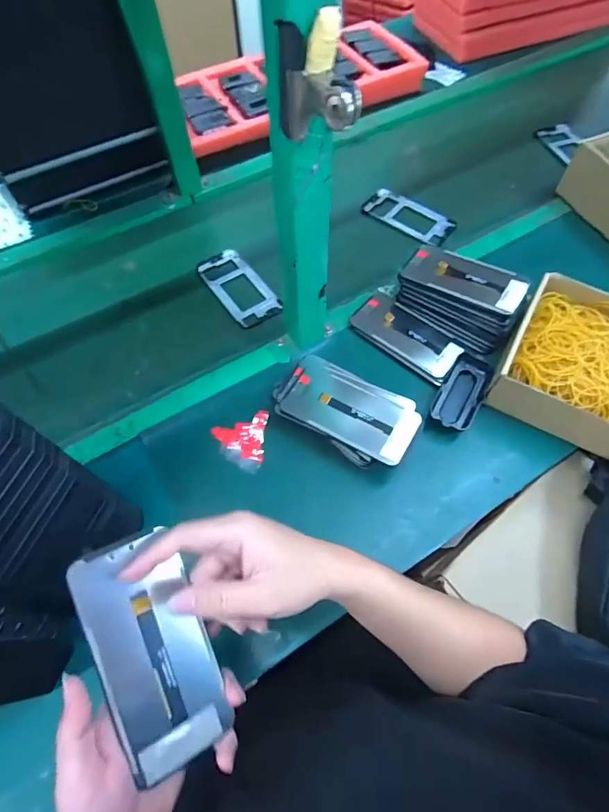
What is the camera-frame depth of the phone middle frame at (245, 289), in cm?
66.8
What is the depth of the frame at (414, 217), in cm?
74.7
